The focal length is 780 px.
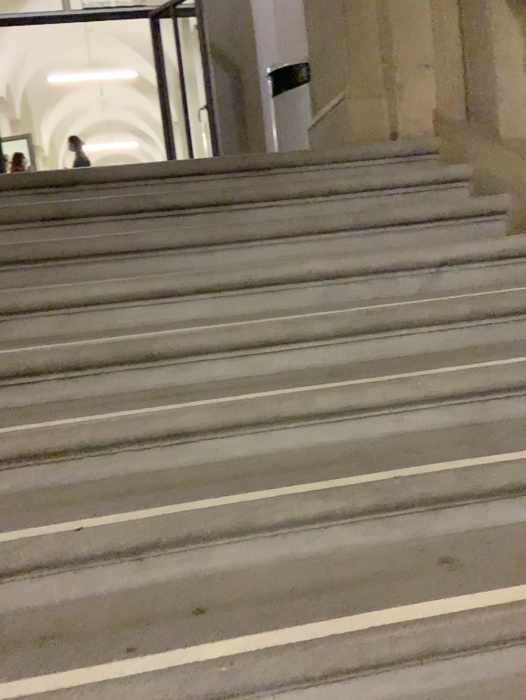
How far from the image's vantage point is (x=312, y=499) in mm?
1630

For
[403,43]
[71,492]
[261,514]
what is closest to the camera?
[261,514]

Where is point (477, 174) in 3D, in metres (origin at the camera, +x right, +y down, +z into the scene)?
(0.87, -0.71, 3.14)

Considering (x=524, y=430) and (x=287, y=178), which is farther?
(x=287, y=178)

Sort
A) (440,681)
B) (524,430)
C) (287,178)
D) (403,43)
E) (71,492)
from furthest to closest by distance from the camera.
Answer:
(403,43)
(287,178)
(524,430)
(71,492)
(440,681)

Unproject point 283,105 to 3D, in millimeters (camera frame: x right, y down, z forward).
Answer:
(128, -1515, 4857)

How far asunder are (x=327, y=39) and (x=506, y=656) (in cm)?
317

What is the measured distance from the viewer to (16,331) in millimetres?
2297

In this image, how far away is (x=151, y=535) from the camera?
5.27 ft

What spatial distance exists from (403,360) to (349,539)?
65 centimetres

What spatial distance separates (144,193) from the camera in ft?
10.3

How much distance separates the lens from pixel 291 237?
2.75m

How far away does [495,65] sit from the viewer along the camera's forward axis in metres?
3.14

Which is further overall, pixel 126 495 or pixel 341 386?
pixel 341 386

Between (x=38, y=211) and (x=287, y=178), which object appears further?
(x=287, y=178)

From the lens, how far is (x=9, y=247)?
2747 millimetres

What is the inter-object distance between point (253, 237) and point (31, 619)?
1626 mm

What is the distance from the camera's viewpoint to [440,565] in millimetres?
1547

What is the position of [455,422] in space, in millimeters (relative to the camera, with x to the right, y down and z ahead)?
(485, 184, 1947)

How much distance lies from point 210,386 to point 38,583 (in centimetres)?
71

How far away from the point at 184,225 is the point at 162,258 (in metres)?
0.28

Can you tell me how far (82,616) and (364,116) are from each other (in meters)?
2.86

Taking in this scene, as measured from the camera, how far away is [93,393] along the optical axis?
2.04 m
